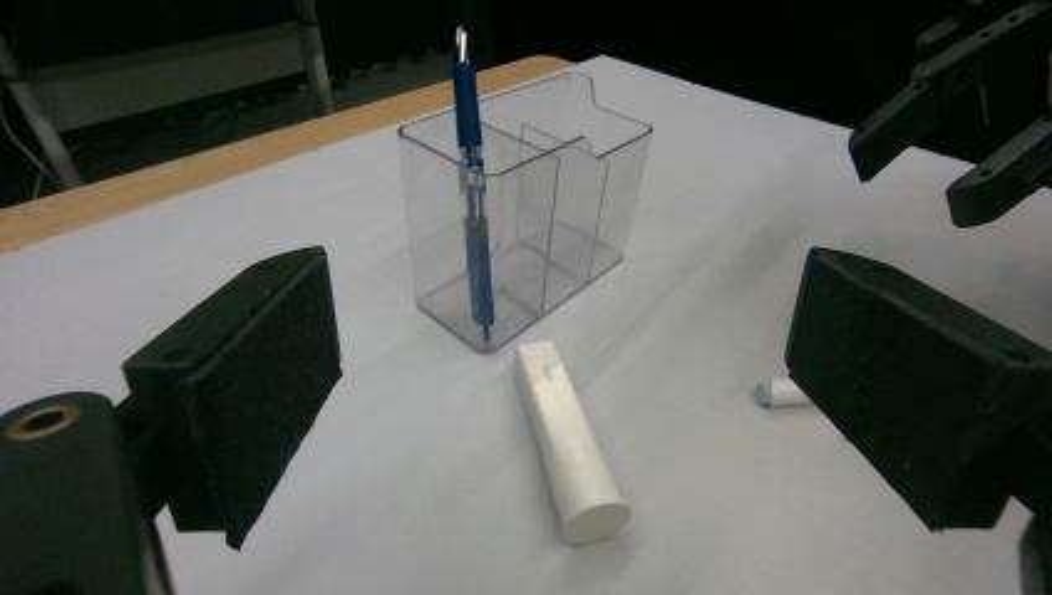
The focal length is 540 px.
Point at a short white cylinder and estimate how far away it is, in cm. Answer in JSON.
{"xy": [569, 442], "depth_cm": 21.1}
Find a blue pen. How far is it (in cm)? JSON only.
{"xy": [470, 204], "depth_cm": 22.3}
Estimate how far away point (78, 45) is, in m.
1.586
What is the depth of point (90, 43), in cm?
160.6
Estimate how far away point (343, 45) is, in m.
2.320
